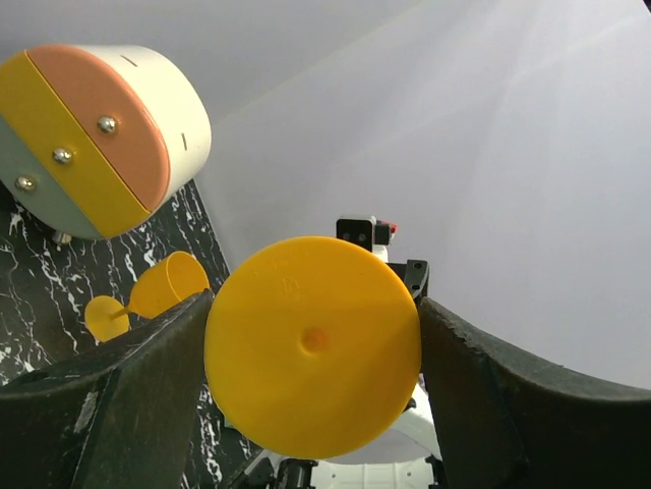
What's the depth to pixel <437, 106>?
approx. 81.9cm
What's the depth to pixel <234, 251>?
approx. 100.0cm
What's the depth to pixel <100, 382>?
approx. 6.8cm
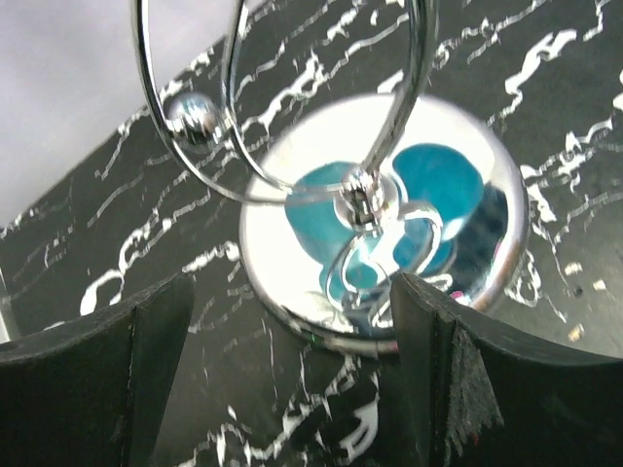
What's the depth to pixel <28, 64>?
approx. 26.5cm
What's the depth to pixel <510, 308>?
approx. 17.1cm
What's the depth to pixel <443, 417>?
approx. 9.5cm
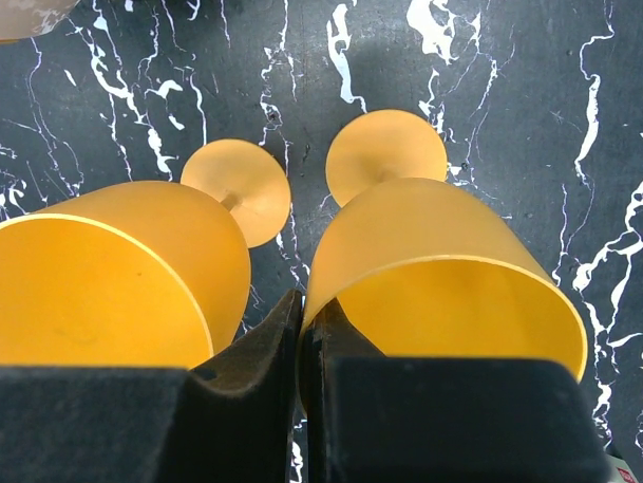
What's the depth to pixel <226, 8>?
approx. 23.6cm
What's the depth to pixel <314, 164>?
approx. 26.6cm
What's the depth to pixel <432, 299>?
approx. 17.8cm
